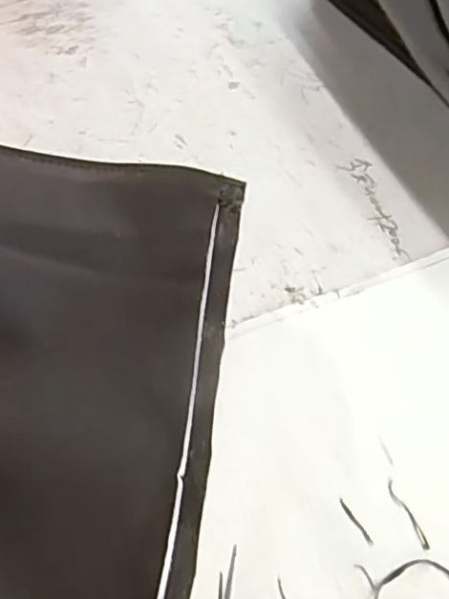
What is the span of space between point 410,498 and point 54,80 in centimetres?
33.1

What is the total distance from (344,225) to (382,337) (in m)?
0.072

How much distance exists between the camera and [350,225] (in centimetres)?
36.1

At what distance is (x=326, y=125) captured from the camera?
1.274 ft

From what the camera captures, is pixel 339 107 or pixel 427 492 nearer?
pixel 427 492

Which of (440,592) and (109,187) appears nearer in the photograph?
(109,187)

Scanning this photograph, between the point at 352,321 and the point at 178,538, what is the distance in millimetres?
191

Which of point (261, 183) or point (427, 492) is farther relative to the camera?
point (261, 183)

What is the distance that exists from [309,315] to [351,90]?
0.613 feet

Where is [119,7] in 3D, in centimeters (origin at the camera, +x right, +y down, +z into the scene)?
(-7.8, -21.6, 41.7)

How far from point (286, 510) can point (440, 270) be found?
0.163 meters

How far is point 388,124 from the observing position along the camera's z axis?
0.408 m

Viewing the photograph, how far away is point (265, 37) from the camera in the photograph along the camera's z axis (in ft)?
1.379

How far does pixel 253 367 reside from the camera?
12.31 inches

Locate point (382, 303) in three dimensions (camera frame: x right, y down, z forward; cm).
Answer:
(8.5, 0.2, 33.9)

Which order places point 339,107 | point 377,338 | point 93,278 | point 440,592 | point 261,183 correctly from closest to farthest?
point 93,278
point 440,592
point 377,338
point 261,183
point 339,107

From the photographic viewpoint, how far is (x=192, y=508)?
17.2 centimetres

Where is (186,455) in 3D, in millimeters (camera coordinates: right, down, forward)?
(-12, 48, 178)

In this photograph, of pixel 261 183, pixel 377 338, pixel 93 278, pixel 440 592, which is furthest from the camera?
pixel 261 183

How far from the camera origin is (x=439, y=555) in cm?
28.7

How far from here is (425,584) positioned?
0.282 m

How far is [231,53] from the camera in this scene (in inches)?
16.10

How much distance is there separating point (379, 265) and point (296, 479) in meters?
0.133
